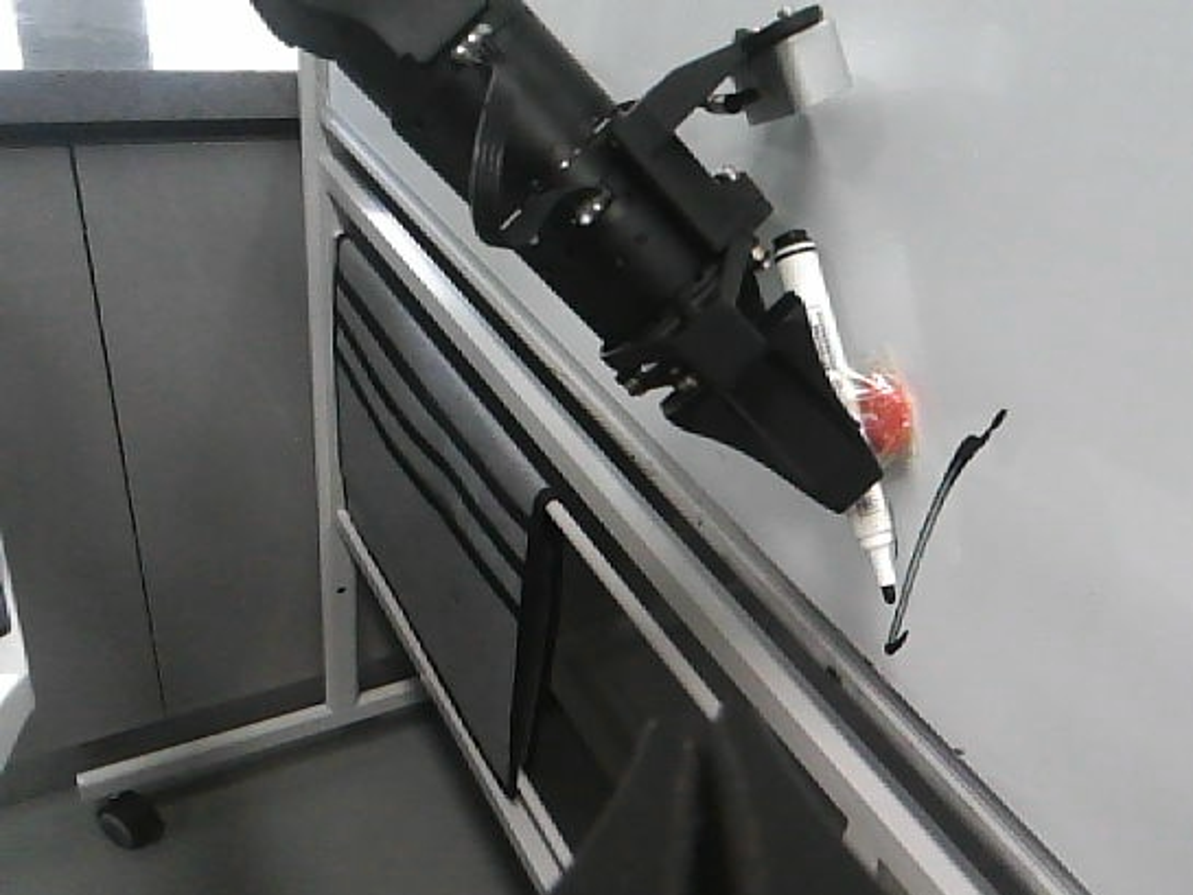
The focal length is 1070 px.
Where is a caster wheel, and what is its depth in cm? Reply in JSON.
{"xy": [128, 819], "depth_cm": 117.8}
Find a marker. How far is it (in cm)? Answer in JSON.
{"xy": [795, 252], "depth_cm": 36.9}
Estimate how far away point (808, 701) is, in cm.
45.5
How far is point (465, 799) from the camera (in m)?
1.285
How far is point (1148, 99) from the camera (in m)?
0.276
